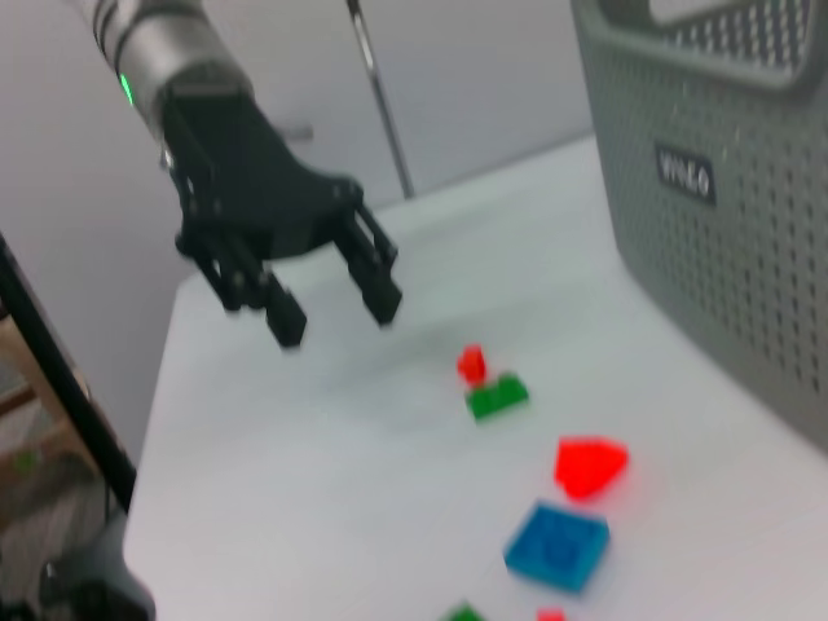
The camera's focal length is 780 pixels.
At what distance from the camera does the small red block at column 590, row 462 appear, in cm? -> 35.4 centimeters or so.
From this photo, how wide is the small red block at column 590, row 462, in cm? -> Around 3.0 centimeters across.
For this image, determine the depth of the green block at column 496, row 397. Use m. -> Around 0.424 meters.
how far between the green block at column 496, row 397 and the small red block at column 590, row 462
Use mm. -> Close to 81 millimeters.
